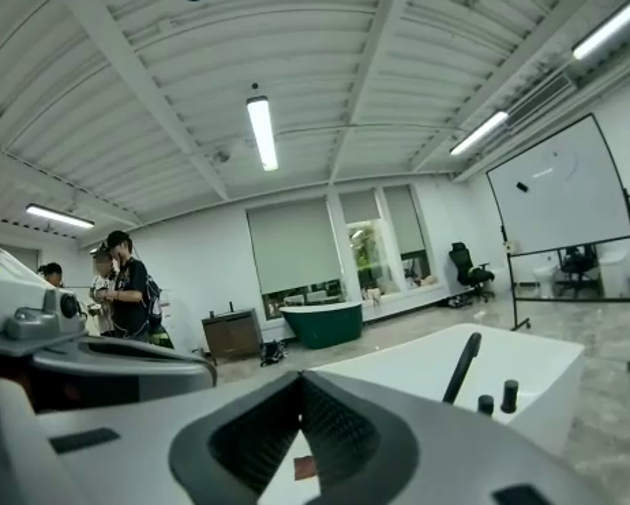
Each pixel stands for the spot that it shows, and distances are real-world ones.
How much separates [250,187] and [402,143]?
268.1 cm

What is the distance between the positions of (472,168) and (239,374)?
17.341 ft

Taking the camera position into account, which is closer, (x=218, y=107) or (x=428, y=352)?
(x=428, y=352)

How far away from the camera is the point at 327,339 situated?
2.776m

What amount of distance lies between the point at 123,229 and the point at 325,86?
14.010 ft

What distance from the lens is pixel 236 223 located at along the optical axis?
11.714ft

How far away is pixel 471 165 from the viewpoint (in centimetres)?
353.2

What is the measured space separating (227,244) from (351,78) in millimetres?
3072

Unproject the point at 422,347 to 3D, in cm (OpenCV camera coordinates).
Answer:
(59.6, 51.3, 100.4)

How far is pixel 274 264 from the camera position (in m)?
3.638

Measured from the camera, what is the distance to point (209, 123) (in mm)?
1892

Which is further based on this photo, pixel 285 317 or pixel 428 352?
pixel 285 317

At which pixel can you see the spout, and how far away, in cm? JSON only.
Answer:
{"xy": [460, 369], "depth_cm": 30.8}

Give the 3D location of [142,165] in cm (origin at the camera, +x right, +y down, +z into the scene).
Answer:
(-217.4, -115.1, 206.3)

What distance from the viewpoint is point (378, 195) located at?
3925mm

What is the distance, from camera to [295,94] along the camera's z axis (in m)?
1.850

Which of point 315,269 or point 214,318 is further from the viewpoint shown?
point 315,269

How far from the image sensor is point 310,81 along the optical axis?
5.625ft
